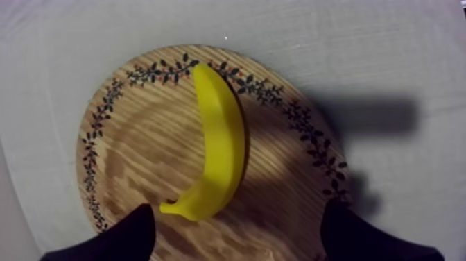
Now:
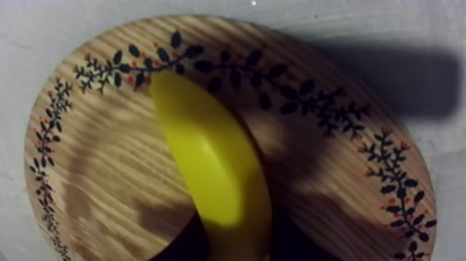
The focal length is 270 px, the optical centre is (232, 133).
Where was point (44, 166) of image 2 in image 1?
[94, 137]
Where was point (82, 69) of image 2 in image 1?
[131, 73]
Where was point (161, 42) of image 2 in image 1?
[178, 58]
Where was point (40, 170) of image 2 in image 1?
[90, 141]
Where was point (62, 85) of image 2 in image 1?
[117, 82]
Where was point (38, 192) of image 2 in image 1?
[85, 159]
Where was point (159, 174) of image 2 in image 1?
[173, 136]
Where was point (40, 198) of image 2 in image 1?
[85, 164]
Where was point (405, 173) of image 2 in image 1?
[315, 127]
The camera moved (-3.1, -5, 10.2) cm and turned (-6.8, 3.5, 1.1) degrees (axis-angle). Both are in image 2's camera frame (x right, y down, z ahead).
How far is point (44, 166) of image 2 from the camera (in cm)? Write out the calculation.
Same point in image 1: (94, 137)
Lens distortion: too large to triangulate
Depth ≈ 17.3 cm
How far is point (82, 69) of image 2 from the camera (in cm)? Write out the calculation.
Same point in image 1: (131, 73)
Lens distortion: too large to triangulate
Depth ≈ 13.5 cm
